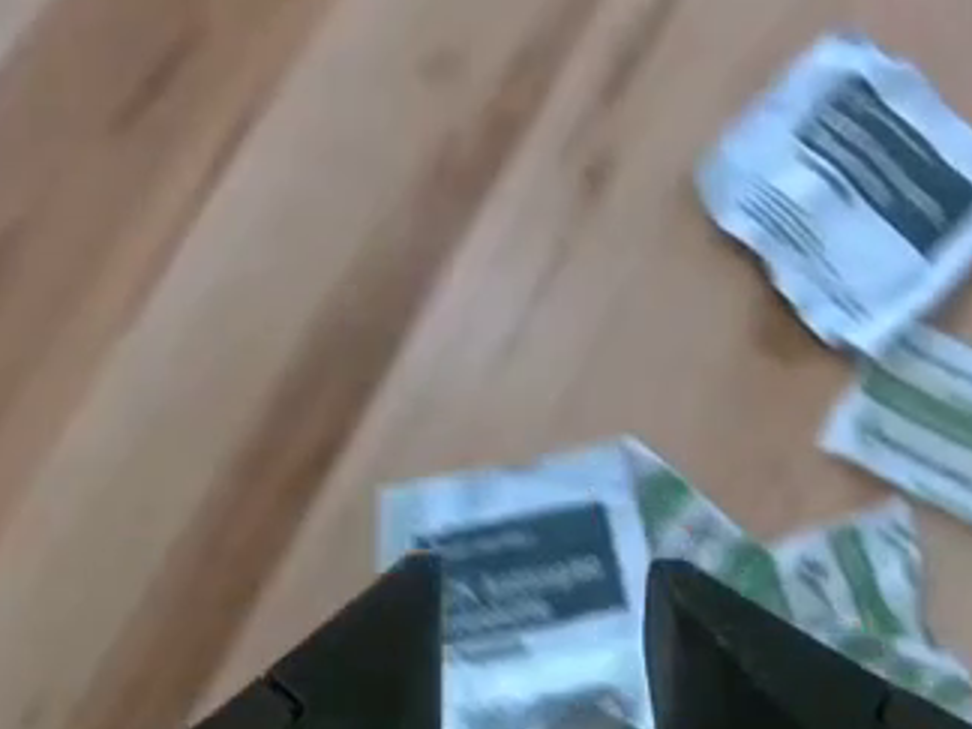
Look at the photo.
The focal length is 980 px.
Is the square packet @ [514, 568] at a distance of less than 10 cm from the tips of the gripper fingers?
yes
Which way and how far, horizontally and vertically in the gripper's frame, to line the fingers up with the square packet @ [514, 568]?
0.1 cm to the left, 2.4 cm down
